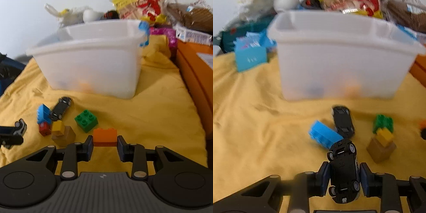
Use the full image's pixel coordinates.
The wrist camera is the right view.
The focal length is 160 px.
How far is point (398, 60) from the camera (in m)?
0.26
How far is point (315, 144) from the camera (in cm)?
23.5
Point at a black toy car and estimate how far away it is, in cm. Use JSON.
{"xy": [344, 172], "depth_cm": 13.7}
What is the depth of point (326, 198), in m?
0.19
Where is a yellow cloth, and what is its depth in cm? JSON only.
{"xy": [237, 138], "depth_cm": 20.9}
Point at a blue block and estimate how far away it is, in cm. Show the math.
Location: (324, 135)
Edge pixels: (319, 144), (330, 127)
Apparent span = sqrt((330 - 319)^2 + (144 - 127)^2) = 20 px
Real span: about 2.9 cm
Distance = focal length * real span / apparent span = 160 * 2.9 / 20 = 23.2 cm
